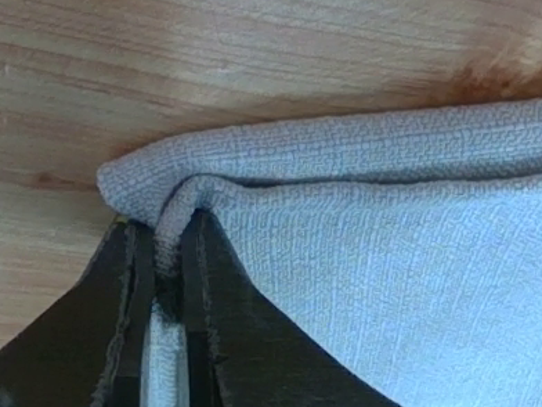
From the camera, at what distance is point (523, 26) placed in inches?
5.42

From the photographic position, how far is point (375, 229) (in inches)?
6.31

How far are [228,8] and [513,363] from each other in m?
0.128

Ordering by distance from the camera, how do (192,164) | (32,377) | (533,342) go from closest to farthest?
(32,377), (192,164), (533,342)

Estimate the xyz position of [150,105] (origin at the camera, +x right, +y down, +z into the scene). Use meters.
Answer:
(-0.018, -0.014, 0.130)

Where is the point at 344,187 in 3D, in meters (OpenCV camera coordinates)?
(0.012, -0.003, 0.151)

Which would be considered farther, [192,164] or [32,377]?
[192,164]

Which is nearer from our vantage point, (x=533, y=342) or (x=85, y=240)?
(x=85, y=240)

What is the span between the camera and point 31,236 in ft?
0.481

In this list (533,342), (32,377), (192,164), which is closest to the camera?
(32,377)

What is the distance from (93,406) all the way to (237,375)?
0.048ft

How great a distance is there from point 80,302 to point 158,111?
3.9 cm

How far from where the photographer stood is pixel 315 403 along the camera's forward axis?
0.078 meters

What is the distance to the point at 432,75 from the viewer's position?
5.54 inches

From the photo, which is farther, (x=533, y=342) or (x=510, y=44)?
(x=533, y=342)

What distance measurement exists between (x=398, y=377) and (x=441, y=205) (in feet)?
0.204

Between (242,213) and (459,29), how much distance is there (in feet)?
0.146

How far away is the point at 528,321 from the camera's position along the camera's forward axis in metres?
0.201

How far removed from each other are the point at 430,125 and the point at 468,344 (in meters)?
0.072

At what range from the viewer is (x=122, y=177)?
0.453 ft

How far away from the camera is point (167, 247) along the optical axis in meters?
0.129

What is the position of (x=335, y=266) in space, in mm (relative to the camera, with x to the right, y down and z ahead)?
(11, 11, 166)

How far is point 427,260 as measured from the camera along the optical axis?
0.172 m
